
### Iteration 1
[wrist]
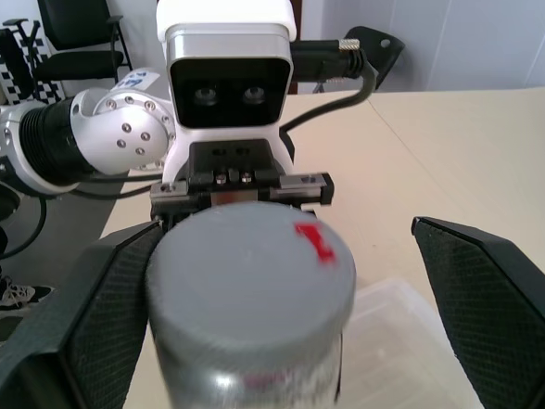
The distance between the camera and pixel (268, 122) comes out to 0.156m.
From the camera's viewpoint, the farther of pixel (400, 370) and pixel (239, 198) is pixel (400, 370).
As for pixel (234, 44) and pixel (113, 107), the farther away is pixel (113, 107).

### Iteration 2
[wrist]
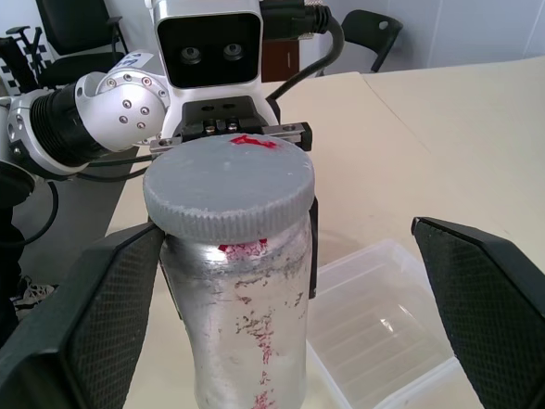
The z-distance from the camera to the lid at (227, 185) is 0.094m.
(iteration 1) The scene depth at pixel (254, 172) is 0.148m.
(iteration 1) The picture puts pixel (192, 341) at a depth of 0.071m.
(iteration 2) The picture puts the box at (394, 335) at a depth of 0.282m.
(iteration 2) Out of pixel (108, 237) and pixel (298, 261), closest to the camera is pixel (108, 237).
